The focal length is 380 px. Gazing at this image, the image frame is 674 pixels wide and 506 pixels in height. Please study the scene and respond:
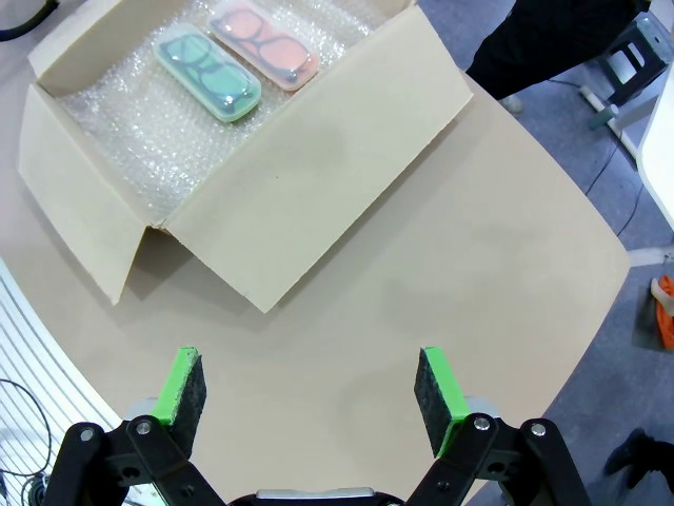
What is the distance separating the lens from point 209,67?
1.237 feet

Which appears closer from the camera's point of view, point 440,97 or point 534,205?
point 440,97

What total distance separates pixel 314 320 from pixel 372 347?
0.223 feet

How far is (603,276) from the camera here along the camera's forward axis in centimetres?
43.5

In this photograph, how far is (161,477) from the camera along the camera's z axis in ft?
0.239

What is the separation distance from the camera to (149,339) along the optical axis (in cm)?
37.9

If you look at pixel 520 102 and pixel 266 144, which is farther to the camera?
pixel 520 102

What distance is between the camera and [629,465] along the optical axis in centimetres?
136.9

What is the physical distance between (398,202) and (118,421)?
0.409 meters

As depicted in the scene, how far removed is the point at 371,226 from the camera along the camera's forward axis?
1.347 feet

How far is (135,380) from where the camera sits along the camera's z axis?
37.4 cm

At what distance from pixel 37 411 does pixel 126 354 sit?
17.4 cm

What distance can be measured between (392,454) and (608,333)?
61.63 inches

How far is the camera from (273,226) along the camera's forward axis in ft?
1.112

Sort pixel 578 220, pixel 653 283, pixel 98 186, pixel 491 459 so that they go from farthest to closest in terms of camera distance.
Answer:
1. pixel 653 283
2. pixel 578 220
3. pixel 98 186
4. pixel 491 459

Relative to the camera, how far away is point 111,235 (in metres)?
0.308

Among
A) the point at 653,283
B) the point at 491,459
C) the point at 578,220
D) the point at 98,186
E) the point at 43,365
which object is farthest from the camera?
the point at 653,283

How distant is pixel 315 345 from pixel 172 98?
328 millimetres

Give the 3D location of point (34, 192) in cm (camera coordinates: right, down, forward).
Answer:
(-36.2, -8.1, 34.6)

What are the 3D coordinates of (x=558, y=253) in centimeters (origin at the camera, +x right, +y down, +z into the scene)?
(28.1, -0.9, 43.0)

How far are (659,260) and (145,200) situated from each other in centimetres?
100.8

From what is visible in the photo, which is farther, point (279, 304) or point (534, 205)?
point (534, 205)

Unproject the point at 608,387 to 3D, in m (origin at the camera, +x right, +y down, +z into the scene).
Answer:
(1.263, 0.591, 1.393)
